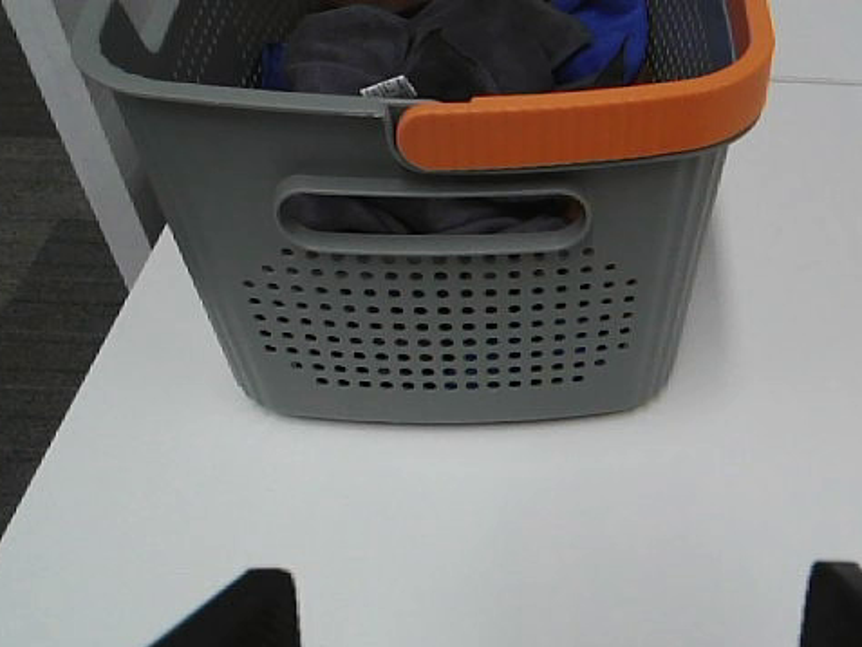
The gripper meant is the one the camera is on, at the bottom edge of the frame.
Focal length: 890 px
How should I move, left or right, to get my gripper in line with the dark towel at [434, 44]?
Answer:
left
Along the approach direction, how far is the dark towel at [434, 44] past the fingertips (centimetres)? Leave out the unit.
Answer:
43.0
